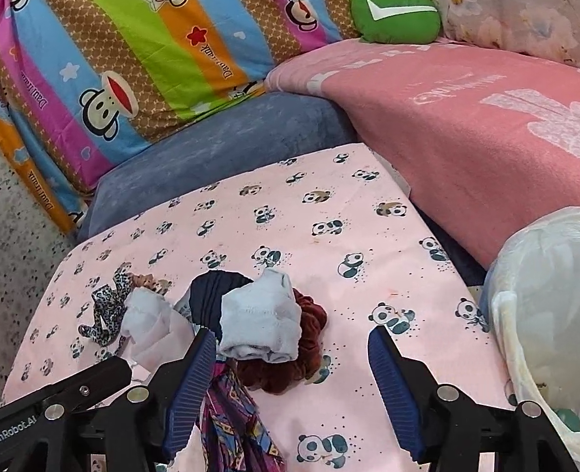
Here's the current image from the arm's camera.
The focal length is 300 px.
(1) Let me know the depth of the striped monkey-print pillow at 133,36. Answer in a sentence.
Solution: The distance between the lens and the striped monkey-print pillow at 133,36 is 688 millimetres.
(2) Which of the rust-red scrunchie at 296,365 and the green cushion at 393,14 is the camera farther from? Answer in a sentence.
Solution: Depth comparison of the rust-red scrunchie at 296,365 and the green cushion at 393,14: the farther is the green cushion.
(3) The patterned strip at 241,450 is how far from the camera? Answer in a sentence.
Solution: Seen from the camera, the patterned strip at 241,450 lies at a depth of 167 millimetres.
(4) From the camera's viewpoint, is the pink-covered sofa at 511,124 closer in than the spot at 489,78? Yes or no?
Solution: Yes.
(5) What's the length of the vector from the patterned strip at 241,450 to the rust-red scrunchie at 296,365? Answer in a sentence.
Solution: The 3D distance between the patterned strip at 241,450 and the rust-red scrunchie at 296,365 comes to 73 millimetres.
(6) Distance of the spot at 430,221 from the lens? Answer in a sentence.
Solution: The estimated depth of the spot at 430,221 from the camera is 559 millimetres.
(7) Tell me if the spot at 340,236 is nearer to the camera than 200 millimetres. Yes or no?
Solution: No.
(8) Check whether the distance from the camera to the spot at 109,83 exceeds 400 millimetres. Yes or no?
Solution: Yes.
